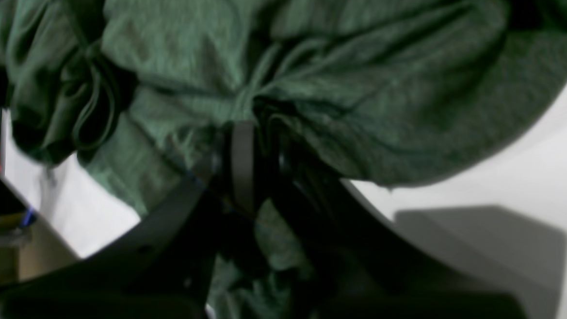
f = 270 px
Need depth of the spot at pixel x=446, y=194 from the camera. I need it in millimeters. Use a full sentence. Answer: Seen from the camera, the spot at pixel x=446, y=194 lies at a depth of 99 millimetres.
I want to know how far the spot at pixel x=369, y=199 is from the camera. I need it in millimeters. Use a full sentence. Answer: The picture puts the spot at pixel x=369, y=199 at a depth of 108 millimetres.
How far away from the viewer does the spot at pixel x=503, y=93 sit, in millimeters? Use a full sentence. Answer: Measured from the camera, the spot at pixel x=503, y=93 is 84 millimetres away.
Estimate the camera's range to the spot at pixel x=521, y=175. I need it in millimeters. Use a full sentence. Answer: The spot at pixel x=521, y=175 lies at roughly 90 millimetres from the camera.
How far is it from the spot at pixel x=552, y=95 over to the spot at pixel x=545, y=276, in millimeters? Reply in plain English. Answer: Straight-line distance, the spot at pixel x=552, y=95 to the spot at pixel x=545, y=276: 58 millimetres.
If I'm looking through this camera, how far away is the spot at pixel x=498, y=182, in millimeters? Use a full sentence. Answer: The spot at pixel x=498, y=182 has a depth from the camera of 92 millimetres.
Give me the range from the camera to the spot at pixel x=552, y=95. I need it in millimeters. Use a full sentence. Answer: From the lens, the spot at pixel x=552, y=95 is about 79 millimetres away.
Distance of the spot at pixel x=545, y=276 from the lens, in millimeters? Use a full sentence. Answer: Measured from the camera, the spot at pixel x=545, y=276 is 88 millimetres away.
